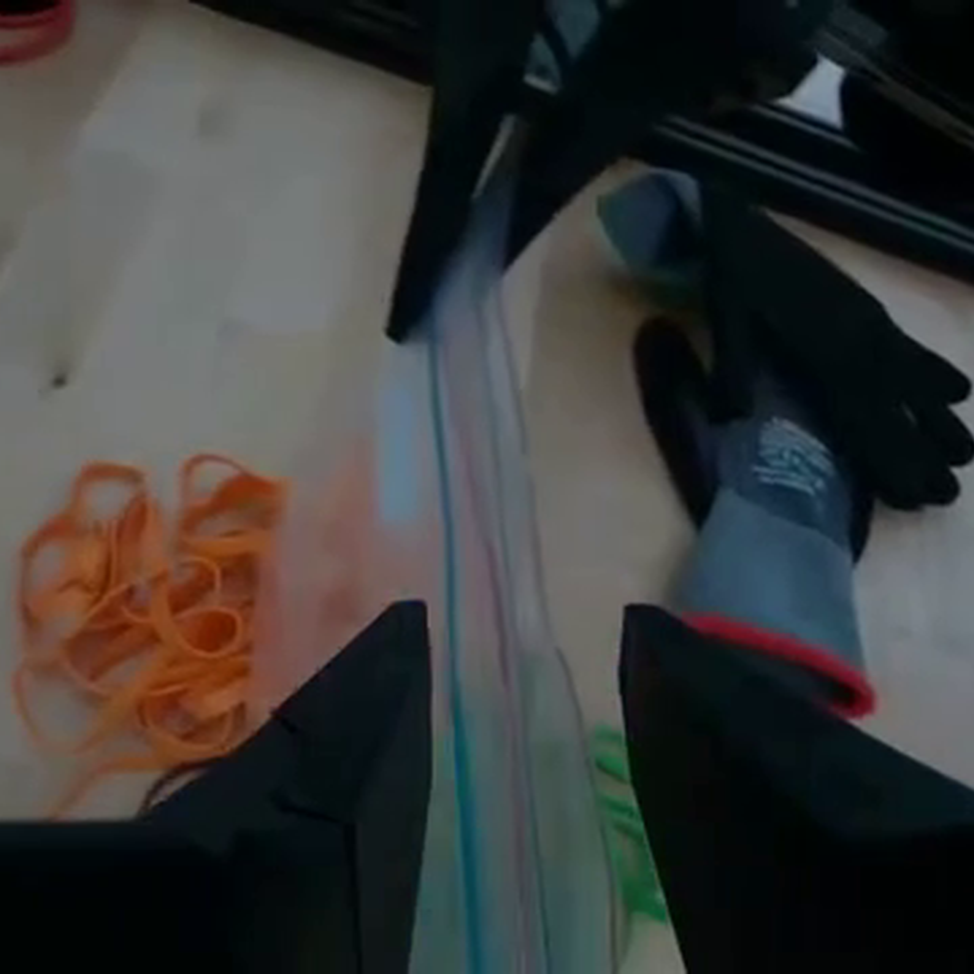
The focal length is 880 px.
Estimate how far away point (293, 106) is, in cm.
42.7
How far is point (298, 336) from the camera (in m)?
0.36
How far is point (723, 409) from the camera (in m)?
0.39
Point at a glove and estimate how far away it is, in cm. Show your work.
Pixel: (718, 261)
Edge pixels: (600, 202), (959, 489)
Size in pixels = sqrt((959 - 600)**2 + (489 - 202)**2) = 460 px
Physical size ~ 21.5 cm
Distance = focal length * physical size / size in pixels = 880 * 21.5 / 460 = 41.1 cm
